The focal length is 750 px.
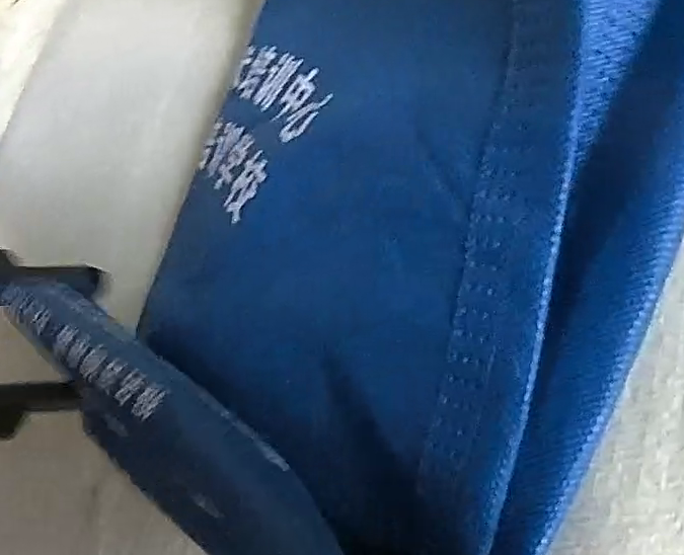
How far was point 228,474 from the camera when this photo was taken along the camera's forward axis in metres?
0.135

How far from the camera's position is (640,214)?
0.510 ft

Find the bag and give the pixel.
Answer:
(402, 144)

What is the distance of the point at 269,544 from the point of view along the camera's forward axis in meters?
0.122

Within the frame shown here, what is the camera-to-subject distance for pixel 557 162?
0.141 meters

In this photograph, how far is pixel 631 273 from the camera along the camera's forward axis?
6.01 inches

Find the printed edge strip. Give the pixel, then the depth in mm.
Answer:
[169,407], 152 mm
